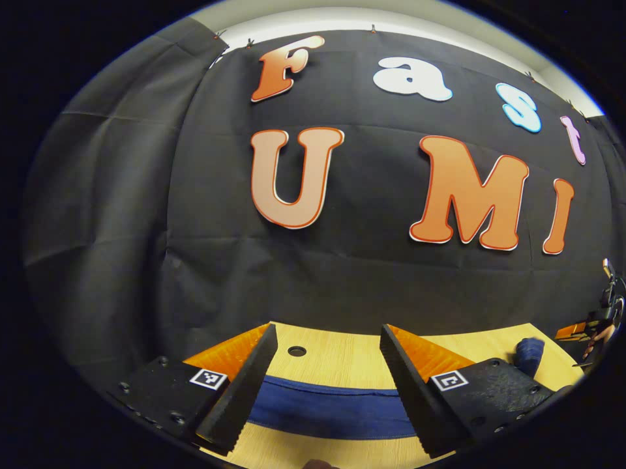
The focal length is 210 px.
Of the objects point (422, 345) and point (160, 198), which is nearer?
point (422, 345)

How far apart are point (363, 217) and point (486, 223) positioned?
14.37 inches

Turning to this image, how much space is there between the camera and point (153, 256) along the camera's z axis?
0.534 m

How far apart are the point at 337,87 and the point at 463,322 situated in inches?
39.30

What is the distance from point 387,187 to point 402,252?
8.15 inches

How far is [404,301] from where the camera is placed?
58.3 centimetres

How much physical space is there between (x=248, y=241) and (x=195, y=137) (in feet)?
1.487

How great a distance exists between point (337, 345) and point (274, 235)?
46.7 centimetres

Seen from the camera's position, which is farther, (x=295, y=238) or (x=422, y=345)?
(x=295, y=238)

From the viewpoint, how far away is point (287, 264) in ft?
2.139

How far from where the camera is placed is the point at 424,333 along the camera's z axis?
0.607m

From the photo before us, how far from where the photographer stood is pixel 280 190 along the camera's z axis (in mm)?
606

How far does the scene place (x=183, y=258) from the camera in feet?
2.066

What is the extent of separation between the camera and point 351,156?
505mm

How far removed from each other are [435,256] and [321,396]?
1.744ft

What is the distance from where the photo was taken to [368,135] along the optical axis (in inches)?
18.83

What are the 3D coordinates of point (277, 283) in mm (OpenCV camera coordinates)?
(-124, 190, 687)

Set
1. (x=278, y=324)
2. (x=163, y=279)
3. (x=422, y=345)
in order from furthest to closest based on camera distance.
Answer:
1. (x=278, y=324)
2. (x=163, y=279)
3. (x=422, y=345)

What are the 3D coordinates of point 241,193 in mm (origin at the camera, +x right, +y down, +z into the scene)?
(-230, -148, 630)

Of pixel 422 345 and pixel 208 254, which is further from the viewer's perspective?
pixel 208 254

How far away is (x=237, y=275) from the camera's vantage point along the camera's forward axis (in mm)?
695

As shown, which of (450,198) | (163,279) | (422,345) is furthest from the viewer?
(163,279)

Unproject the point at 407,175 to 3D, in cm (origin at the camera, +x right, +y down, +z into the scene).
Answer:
(24.0, -17.5, 47.6)
